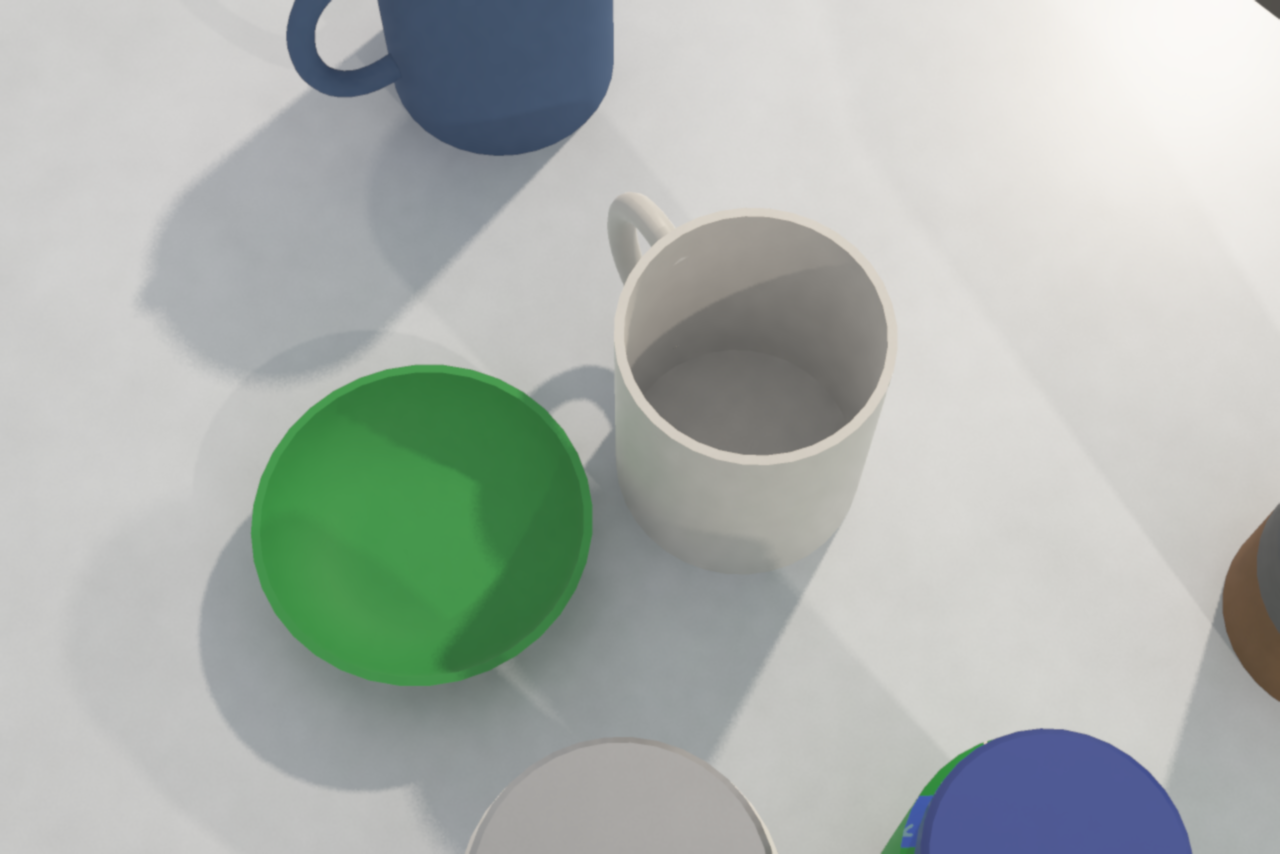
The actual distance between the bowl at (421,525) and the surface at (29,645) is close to one hundred thirty-eight millimetres.
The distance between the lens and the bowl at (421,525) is six hundred seventy-two millimetres.
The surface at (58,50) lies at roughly seven hundred forty-nine millimetres from the camera.
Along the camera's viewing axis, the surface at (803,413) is six hundred eighty-nine millimetres out.
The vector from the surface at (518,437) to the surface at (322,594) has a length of eighty-five millimetres.
